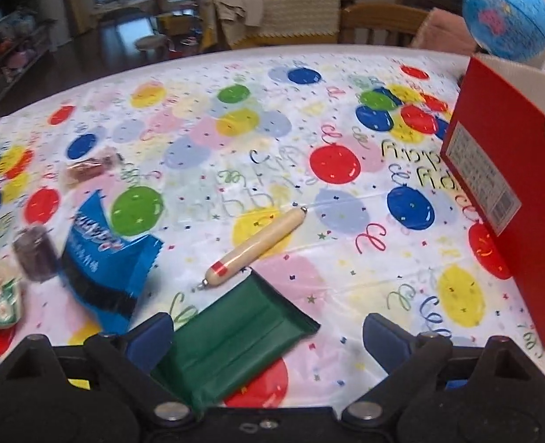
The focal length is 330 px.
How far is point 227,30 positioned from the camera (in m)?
1.590

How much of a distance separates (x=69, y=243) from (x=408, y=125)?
1.054 ft

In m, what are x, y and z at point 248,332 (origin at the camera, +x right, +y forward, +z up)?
(-0.013, 0.166, -0.058)

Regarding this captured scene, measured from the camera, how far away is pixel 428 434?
1.74 inches

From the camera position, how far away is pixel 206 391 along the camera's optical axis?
0.475 feet

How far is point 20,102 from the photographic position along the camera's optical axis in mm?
2088

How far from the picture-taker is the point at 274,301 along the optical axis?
0.177 m

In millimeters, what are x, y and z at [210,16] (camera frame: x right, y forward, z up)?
(-374, 1695, 1257)

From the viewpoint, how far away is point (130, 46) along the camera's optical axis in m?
2.619

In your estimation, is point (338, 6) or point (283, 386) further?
point (338, 6)

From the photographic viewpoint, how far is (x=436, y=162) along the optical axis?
27.5 cm

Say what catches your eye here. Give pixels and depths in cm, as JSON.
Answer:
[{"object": "green packet", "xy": [233, 349], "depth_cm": 15.9}, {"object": "red box", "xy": [541, 248], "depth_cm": 16.4}]

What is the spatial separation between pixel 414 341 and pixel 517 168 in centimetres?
17.3

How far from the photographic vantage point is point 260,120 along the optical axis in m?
0.312

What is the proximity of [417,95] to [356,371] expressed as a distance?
346 millimetres

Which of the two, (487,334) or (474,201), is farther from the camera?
(474,201)

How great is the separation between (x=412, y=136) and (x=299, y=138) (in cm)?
11.6
